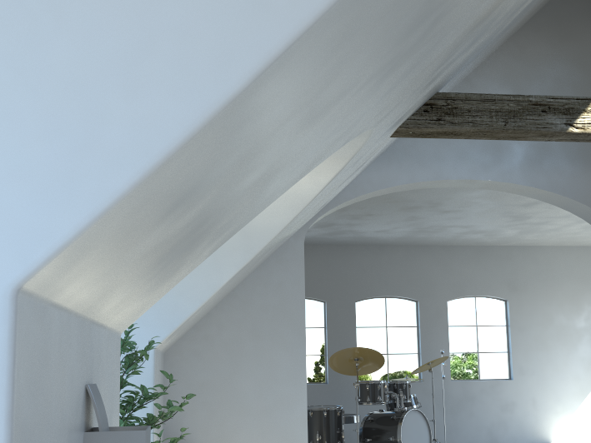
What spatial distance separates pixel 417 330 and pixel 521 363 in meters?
1.63

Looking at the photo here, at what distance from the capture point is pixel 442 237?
34.1ft

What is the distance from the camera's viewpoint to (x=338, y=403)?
1040 cm

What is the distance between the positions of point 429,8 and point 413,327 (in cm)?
952

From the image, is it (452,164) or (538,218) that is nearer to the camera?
(452,164)

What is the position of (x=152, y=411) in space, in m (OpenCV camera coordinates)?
(-0.78, 1.04, 4.00)

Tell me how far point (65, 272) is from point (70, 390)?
0.37m

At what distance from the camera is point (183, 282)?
4095mm

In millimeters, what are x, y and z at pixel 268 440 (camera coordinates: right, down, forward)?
(-190, 1555, 5186)

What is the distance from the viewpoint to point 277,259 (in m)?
5.45

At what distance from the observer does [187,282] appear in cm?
410

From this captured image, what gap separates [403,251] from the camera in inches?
431

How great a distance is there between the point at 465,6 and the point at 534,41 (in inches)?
169

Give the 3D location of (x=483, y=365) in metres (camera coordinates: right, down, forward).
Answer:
(2.80, 2.14, 10.89)

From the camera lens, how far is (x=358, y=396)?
824cm

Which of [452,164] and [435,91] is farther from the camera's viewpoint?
[452,164]

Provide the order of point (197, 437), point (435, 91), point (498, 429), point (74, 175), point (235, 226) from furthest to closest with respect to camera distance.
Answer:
point (498, 429) > point (197, 437) > point (435, 91) > point (235, 226) > point (74, 175)

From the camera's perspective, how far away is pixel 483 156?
229 inches

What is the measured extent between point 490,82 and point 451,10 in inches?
165

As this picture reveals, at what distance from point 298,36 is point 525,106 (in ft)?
12.6

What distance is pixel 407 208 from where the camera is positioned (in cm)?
840

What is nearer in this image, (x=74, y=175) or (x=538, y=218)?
(x=74, y=175)

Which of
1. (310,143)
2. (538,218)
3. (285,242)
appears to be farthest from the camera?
(538,218)
